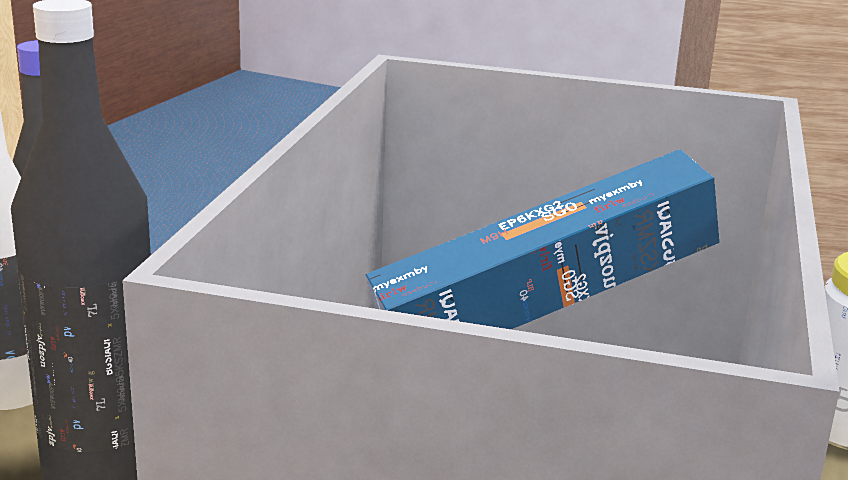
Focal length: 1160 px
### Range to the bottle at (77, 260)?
25.4 inches

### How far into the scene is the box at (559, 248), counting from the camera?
25.4 inches

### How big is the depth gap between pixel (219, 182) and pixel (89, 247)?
116.3 inches

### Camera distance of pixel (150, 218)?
130.9 inches

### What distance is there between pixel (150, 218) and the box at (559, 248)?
110.8 inches

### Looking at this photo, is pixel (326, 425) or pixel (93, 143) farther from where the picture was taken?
pixel (93, 143)

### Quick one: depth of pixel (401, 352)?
19.2 inches

